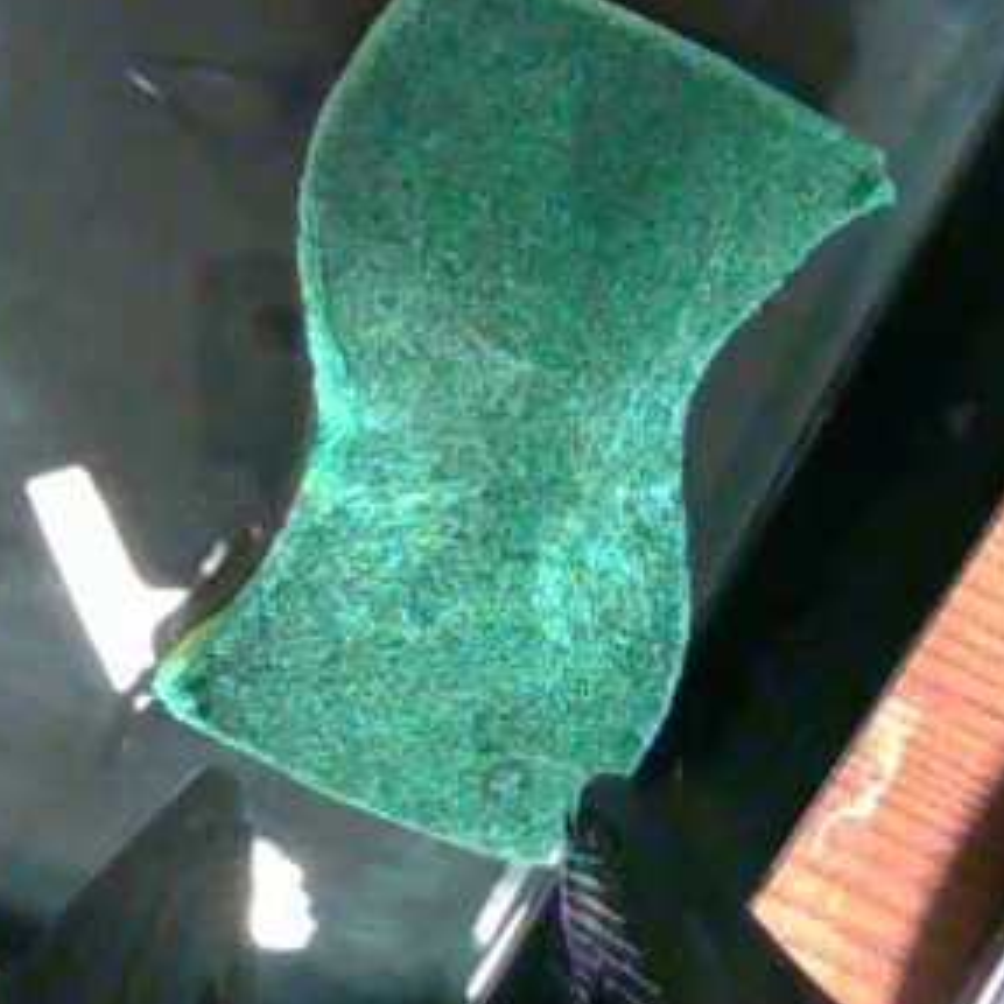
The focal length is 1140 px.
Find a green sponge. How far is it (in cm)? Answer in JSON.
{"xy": [512, 397], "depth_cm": 14.9}
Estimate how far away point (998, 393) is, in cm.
15.2
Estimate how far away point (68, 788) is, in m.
0.195
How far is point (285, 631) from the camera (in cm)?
15.9
